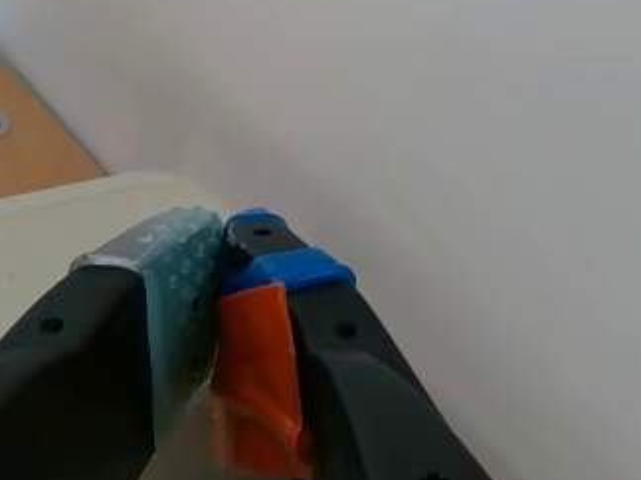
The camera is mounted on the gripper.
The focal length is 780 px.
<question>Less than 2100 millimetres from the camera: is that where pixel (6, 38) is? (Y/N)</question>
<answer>Y.</answer>
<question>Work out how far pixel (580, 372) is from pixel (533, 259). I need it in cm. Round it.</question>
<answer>~10 centimetres.</answer>
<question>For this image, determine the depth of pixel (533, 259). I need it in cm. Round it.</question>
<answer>~63 centimetres.</answer>
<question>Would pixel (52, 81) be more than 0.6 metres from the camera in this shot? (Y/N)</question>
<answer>Y.</answer>
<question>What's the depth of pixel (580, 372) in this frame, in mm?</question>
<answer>~627 millimetres.</answer>
